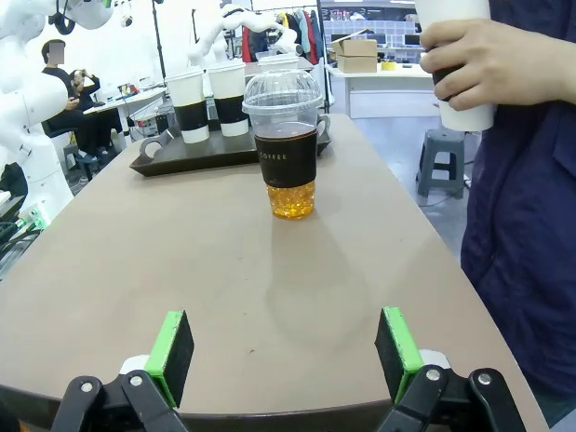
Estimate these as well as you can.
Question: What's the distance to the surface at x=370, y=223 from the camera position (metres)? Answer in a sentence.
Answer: Measured from the camera, the surface at x=370, y=223 is 0.398 metres away.

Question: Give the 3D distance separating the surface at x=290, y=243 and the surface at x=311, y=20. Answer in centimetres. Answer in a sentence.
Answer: The direct distance between the surface at x=290, y=243 and the surface at x=311, y=20 works out to 413.0 centimetres.

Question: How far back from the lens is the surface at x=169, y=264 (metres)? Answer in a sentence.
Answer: The surface at x=169, y=264 is at a depth of 0.365 metres.

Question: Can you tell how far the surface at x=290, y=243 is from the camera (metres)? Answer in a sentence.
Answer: The range from the camera to the surface at x=290, y=243 is 0.379 metres.

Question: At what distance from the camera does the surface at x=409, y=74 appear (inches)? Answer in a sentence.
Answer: Along the camera's viewing axis, the surface at x=409, y=74 is 64.7 inches out.

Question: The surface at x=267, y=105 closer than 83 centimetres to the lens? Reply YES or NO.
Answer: YES.

